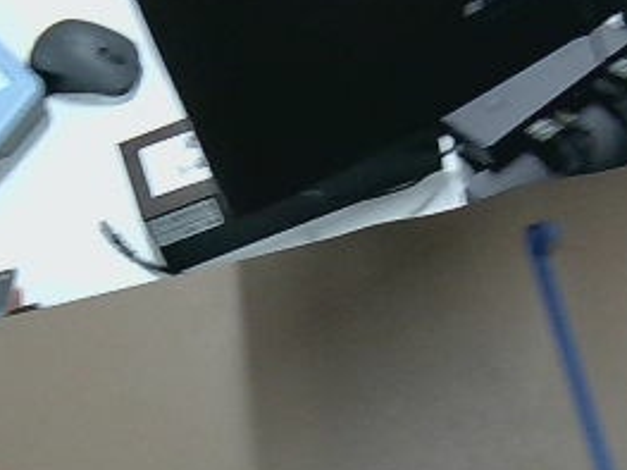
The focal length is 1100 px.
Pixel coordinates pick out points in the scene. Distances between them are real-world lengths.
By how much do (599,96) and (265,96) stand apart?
0.242 m

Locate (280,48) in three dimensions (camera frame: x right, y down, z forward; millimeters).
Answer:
(-17, -97, 594)

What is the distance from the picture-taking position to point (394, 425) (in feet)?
2.012

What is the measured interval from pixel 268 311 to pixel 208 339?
4.1 centimetres

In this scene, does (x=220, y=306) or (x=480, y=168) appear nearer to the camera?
(x=220, y=306)

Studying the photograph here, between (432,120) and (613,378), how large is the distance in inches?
7.73

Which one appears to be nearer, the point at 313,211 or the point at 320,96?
the point at 320,96

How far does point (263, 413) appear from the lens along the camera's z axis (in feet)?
2.093

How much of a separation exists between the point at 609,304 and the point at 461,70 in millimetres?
162

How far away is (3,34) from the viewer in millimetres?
1017

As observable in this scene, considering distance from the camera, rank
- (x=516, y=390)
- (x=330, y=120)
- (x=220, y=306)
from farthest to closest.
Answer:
(x=220, y=306)
(x=330, y=120)
(x=516, y=390)

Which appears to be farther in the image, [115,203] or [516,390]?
[115,203]

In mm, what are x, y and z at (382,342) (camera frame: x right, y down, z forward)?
(41, 63, 647)

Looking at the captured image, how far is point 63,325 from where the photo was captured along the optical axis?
71.1 cm

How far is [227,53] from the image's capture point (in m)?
0.579

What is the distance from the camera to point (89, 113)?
0.948 metres

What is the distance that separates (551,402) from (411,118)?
0.194m

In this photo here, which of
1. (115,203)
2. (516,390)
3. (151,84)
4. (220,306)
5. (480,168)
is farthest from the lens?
(151,84)

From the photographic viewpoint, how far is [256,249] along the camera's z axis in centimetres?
80.7

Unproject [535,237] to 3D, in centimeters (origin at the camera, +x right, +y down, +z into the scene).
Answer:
(13.3, 0.2, 66.4)

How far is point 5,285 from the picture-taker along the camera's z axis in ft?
2.696

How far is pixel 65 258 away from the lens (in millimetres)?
861

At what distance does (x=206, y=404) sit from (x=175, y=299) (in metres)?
0.082
